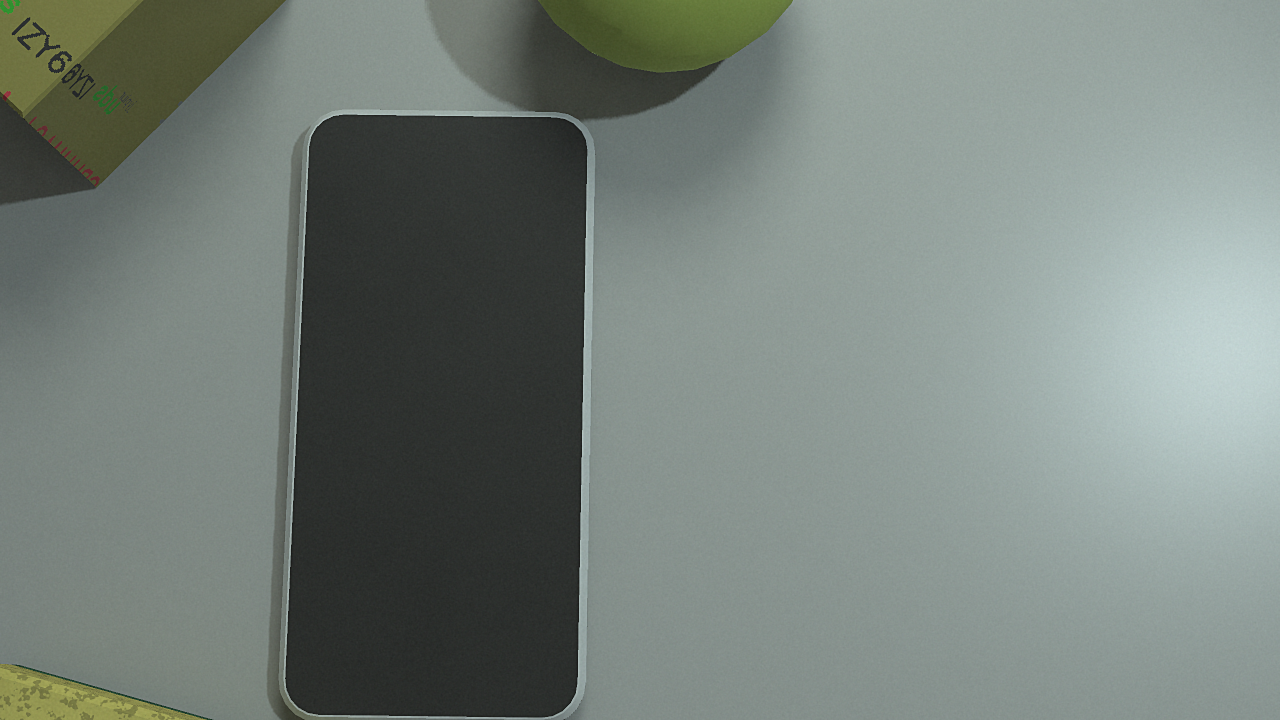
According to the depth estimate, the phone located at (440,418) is 49 centimetres from the camera.
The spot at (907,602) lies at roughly 49 centimetres from the camera.
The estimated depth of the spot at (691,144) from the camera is 51 centimetres.
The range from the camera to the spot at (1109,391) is 50 centimetres.
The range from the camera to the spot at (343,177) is 50 centimetres.
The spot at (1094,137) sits 51 centimetres from the camera.
